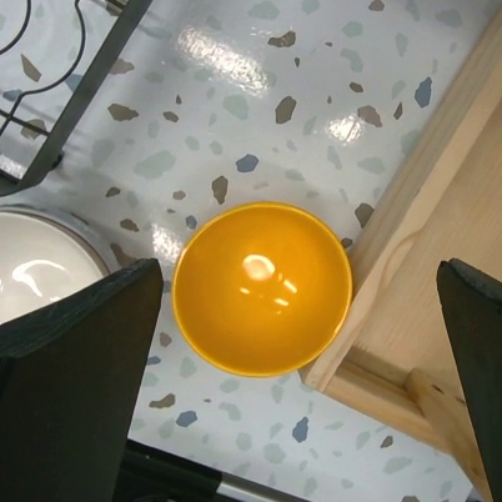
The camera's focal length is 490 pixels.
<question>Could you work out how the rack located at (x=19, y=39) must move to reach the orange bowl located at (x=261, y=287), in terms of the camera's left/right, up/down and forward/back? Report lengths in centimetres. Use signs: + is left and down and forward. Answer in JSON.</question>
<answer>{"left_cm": -15.2, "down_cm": 16.1, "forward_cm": 2.7}</answer>
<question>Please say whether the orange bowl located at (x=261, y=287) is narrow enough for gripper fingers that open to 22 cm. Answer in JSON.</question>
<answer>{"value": true}</answer>
